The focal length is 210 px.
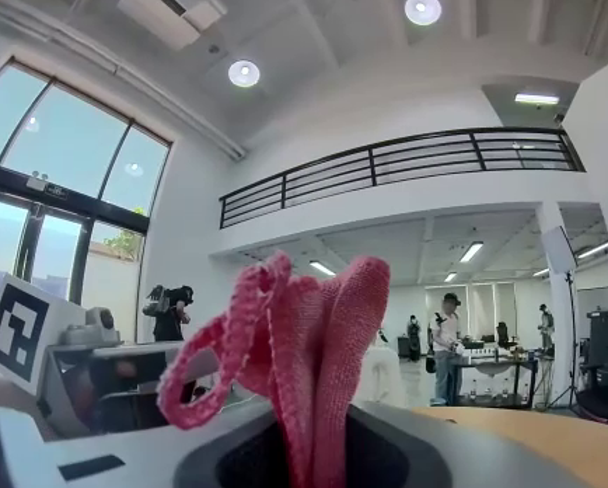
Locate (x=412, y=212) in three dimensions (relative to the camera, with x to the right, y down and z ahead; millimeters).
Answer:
(1497, -483, 2780)

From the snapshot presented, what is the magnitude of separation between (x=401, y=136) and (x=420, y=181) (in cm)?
115.2

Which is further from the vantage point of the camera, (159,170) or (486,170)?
(159,170)

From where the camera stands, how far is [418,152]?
314.5 cm

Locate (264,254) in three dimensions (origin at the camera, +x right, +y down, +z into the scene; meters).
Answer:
(-0.926, 0.231, 4.905)

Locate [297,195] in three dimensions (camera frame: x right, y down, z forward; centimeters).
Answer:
(-11.6, -87.1, 385.5)

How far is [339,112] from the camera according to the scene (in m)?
4.146

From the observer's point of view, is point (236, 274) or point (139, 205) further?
point (236, 274)

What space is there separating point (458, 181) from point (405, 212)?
2.882 ft

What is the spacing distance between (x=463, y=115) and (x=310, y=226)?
3.353 metres

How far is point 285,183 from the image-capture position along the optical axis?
4.109 metres

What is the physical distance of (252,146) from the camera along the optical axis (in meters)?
5.036

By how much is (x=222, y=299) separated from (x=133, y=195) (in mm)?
2759

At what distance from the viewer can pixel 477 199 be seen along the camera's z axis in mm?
2366

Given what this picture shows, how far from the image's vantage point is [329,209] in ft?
11.146

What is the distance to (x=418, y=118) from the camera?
11.041ft

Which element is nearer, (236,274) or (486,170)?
(486,170)

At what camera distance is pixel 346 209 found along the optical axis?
128.22 inches

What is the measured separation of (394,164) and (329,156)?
1.148m

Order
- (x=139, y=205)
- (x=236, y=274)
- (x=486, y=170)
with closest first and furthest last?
1. (x=486, y=170)
2. (x=139, y=205)
3. (x=236, y=274)

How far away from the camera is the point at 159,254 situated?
3.543 metres

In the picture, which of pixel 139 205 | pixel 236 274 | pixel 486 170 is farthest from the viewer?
pixel 236 274

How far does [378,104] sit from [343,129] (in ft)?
2.897
